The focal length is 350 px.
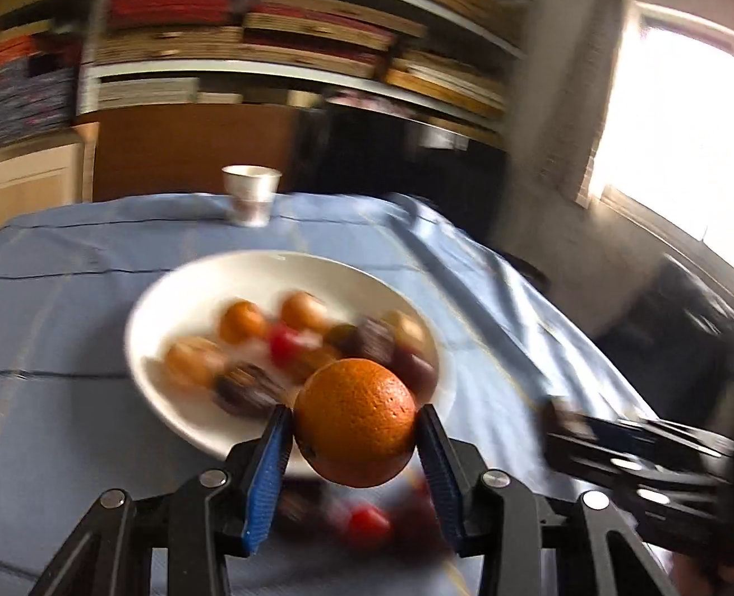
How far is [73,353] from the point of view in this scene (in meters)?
0.215

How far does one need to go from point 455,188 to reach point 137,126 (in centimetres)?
135.6

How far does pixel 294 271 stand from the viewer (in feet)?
1.200

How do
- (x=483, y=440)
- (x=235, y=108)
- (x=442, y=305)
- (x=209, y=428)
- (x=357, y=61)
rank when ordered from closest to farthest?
(x=209, y=428)
(x=483, y=440)
(x=442, y=305)
(x=235, y=108)
(x=357, y=61)

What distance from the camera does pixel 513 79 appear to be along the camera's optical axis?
146.7 centimetres

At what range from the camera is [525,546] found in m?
0.048

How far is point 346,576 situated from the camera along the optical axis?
0.476ft

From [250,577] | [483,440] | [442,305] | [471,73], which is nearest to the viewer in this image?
[250,577]

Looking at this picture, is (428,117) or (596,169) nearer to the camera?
(596,169)

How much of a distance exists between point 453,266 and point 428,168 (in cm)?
102.2

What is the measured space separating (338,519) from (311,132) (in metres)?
1.332

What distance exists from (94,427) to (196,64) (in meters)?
1.277

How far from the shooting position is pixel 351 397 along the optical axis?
104mm

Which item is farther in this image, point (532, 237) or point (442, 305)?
point (532, 237)

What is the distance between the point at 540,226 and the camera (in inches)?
59.92

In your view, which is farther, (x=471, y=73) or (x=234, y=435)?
(x=471, y=73)

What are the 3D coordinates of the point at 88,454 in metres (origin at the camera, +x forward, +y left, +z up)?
(0.154, 0.184, -0.099)

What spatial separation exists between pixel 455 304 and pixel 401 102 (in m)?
1.329

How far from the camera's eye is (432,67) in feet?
4.155

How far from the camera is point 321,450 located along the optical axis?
10.0 centimetres

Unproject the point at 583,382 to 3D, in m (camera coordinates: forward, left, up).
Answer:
(0.351, -0.265, -0.097)

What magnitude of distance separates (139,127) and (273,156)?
1.765 ft

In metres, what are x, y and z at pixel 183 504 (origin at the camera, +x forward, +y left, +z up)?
(0.056, 0.039, -0.043)
